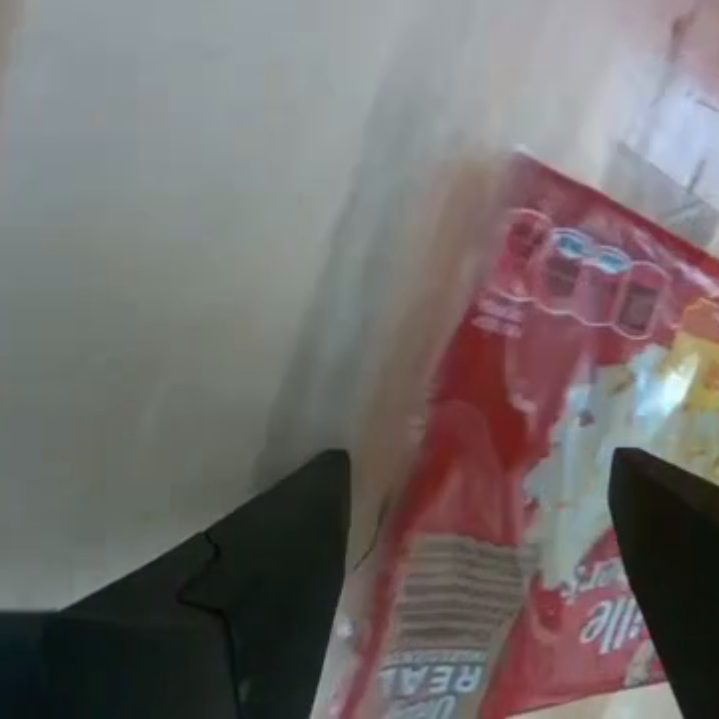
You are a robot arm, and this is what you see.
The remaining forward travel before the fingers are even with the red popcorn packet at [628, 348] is 1 cm.
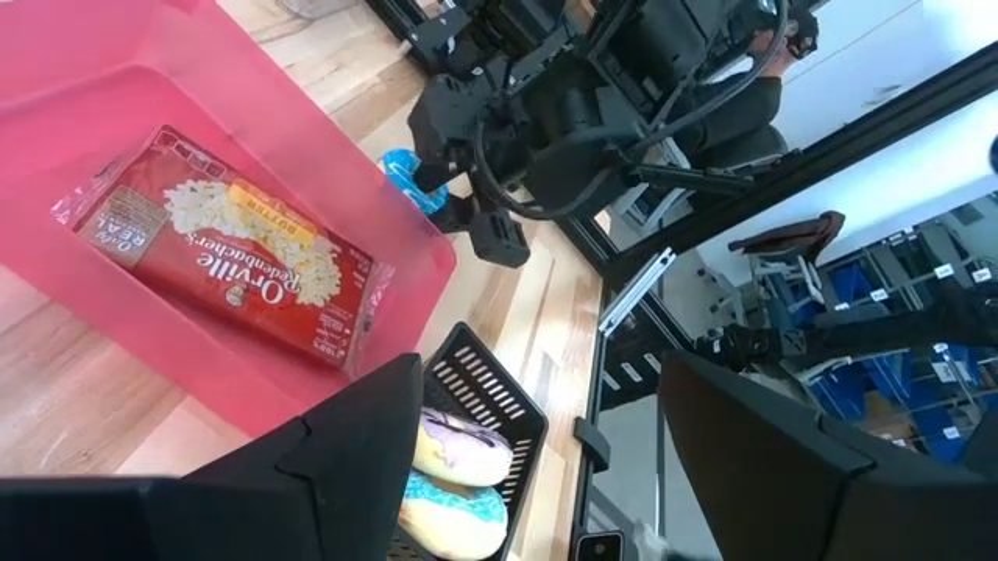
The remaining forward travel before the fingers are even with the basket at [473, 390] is 24 cm.
